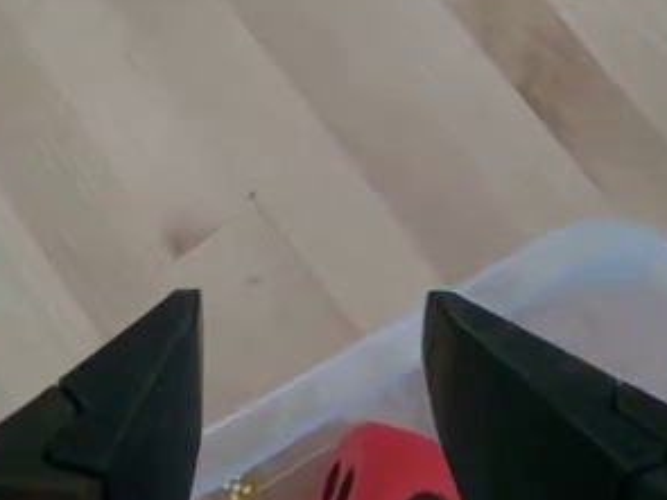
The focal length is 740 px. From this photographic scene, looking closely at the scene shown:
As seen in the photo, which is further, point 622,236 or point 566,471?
point 622,236

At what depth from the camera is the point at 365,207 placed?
35.1 cm

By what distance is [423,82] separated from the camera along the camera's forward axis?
36.9 cm

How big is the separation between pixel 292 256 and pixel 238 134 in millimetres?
64

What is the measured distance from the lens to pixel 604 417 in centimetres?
7.2

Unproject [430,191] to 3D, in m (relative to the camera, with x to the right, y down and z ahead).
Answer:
(0.045, -0.029, 0.358)

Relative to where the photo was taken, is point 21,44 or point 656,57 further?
point 656,57

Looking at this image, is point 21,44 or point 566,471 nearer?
point 566,471

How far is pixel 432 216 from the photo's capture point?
35.6cm

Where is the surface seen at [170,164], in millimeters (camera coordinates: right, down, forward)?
(-77, -40, 337)

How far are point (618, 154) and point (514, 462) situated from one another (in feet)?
1.082

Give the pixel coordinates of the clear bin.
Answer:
(598,320)

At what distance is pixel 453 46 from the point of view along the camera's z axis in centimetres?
37.6

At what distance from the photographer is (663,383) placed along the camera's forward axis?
36.1cm

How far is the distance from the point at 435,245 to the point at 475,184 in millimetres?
38

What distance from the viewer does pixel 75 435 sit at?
2.52 inches

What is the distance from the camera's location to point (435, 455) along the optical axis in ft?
0.829

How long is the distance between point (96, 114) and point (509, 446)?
0.967 feet
